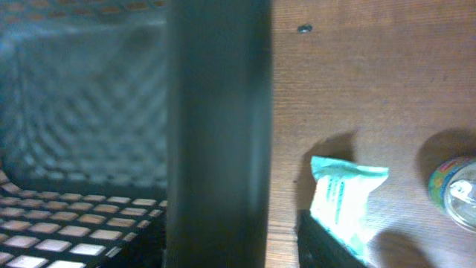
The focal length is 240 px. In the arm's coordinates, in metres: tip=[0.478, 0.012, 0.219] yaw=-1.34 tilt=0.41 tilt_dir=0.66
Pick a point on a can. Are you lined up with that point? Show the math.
Can: pixel (451, 185)
Where the gripper would land: (267, 149)
Offset right in the image: about 0.196 m
Offset up in the image: about -0.030 m
Image right, in the arm's axes = (cos(yaw), sin(yaw)) = (cos(-1.34), sin(-1.34)) = (0.229, -0.973)
Image up, in the arm's axes = (-sin(yaw), cos(yaw)) = (0.973, 0.229)
Move = offset right * image right + offset up * image up = 0.196 * (0.229, -0.973) + (-0.030) * (0.973, 0.229) = (0.016, -0.198) m
Target = tip + move = (0.478, 0.012) + (0.016, -0.198) = (0.494, -0.186) m
Distance to move = sqrt(0.016^2 + (-0.198)^2) = 0.199 m
Lined up (within 0.02 m)? 0.199 >= 0.02, so no
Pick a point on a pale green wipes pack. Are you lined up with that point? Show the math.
Pale green wipes pack: pixel (347, 181)
Where the gripper would land: (267, 149)
Offset right in the image: about 0.089 m
Offset up in the image: about -0.027 m
Image right, in the arm's axes = (cos(yaw), sin(yaw)) = (cos(-1.34), sin(-1.34)) = (0.229, -0.973)
Image up, in the arm's axes = (-sin(yaw), cos(yaw)) = (0.973, 0.229)
Move = offset right * image right + offset up * image up = 0.089 * (0.229, -0.973) + (-0.027) * (0.973, 0.229) = (-0.006, -0.093) m
Target = tip + move = (0.478, 0.012) + (-0.006, -0.093) = (0.472, -0.081) m
Distance to move = sqrt((-0.006)^2 + (-0.093)^2) = 0.093 m
Lined up (within 0.02 m)? 0.093 >= 0.02, so no
